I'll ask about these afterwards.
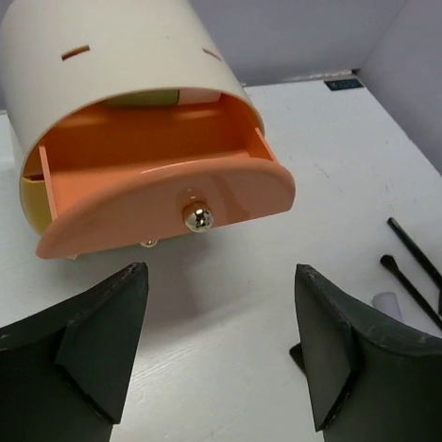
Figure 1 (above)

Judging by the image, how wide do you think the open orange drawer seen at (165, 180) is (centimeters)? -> 18.9
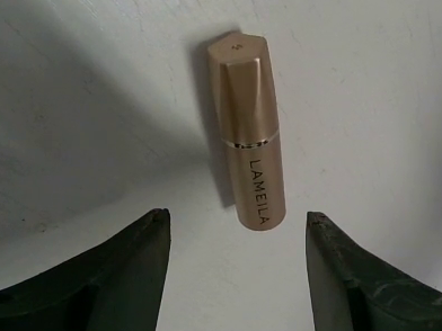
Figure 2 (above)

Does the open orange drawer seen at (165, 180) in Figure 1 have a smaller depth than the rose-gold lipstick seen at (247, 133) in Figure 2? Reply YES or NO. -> NO
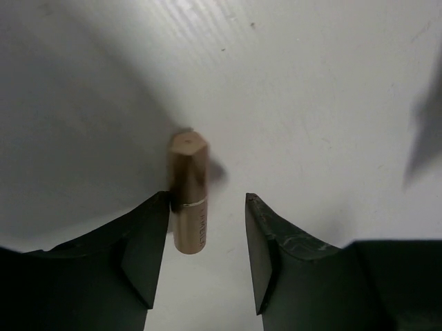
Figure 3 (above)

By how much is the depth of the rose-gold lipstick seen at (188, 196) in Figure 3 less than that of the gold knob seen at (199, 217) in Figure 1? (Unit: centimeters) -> 13.4
